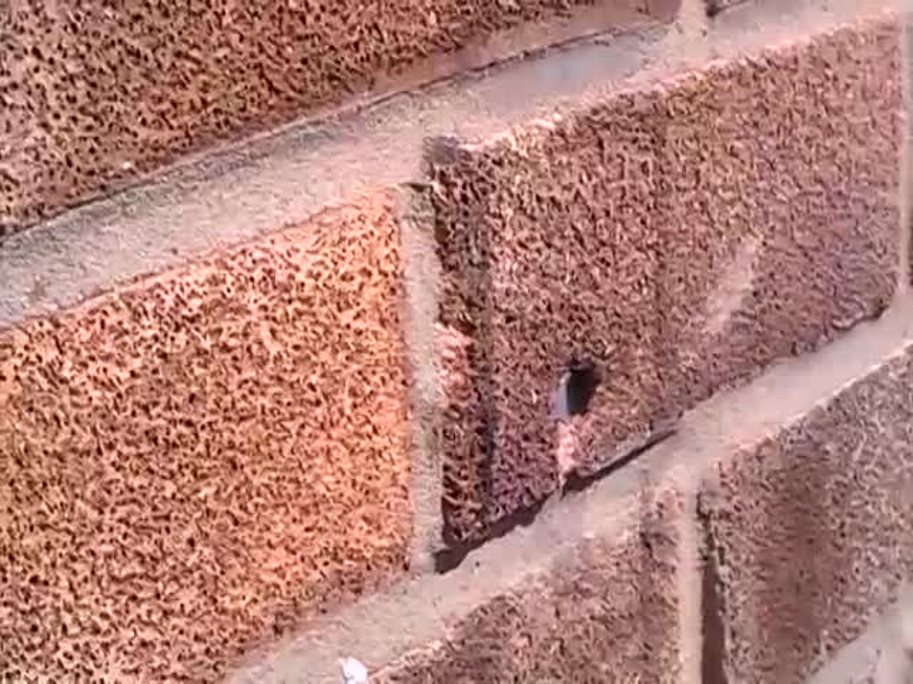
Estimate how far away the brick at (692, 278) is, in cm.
46.5
